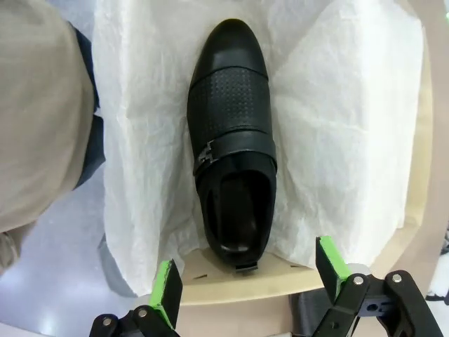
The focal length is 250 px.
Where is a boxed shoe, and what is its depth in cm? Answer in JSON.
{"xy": [231, 140], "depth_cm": 22.0}
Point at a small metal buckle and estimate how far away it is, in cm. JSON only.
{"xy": [205, 154], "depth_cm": 22.8}
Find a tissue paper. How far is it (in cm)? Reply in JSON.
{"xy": [337, 126], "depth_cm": 22.1}
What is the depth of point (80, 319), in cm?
130.5
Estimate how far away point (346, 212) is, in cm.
23.2
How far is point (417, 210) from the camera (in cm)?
33.2
